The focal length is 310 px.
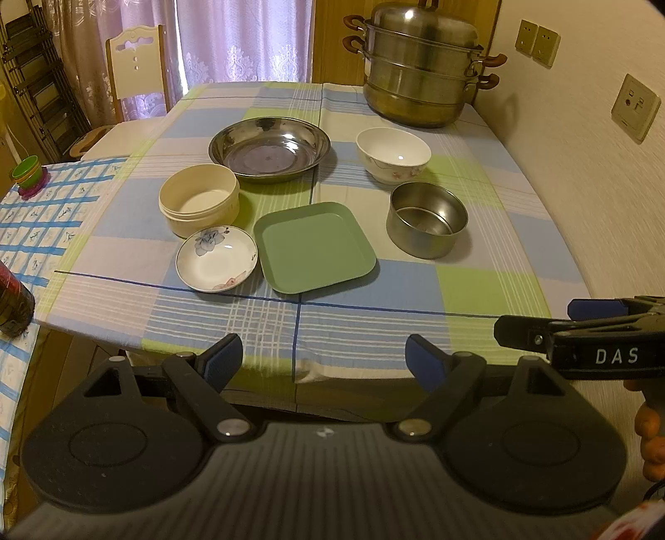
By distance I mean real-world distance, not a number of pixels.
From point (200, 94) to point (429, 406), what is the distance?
3.031ft

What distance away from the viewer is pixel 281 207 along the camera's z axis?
45.8cm

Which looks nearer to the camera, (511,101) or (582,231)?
(582,231)

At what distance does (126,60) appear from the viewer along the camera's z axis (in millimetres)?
1112

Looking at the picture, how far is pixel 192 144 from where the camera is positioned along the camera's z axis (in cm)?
56.2

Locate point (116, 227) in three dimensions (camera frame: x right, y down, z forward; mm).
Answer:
(-330, -54, 408)

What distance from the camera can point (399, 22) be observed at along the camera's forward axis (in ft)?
1.597

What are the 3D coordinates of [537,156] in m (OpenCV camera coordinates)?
(0.469, -0.232, 0.535)

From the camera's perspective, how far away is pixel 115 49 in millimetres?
1050

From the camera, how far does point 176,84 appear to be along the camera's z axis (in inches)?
58.97

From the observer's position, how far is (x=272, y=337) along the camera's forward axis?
1.061 feet

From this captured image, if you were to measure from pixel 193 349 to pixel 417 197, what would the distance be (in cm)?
37.2

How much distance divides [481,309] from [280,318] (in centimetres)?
25.2

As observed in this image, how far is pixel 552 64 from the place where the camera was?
0.418 m

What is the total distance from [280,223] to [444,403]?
388 mm

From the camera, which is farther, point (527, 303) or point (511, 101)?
point (511, 101)

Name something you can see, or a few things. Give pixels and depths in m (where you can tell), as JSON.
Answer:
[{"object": "small white flowered saucer", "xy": [215, 259], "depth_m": 0.383}, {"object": "cream round bowl", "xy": [199, 205]}, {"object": "chair", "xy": [135, 62], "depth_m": 1.127}, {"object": "wide steel dish", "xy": [269, 148], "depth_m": 0.555}, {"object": "green square plate", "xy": [313, 247], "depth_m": 0.407}, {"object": "white flowered bowl", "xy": [392, 153], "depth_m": 0.513}]

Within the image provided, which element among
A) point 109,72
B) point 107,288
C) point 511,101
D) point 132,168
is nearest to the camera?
point 107,288
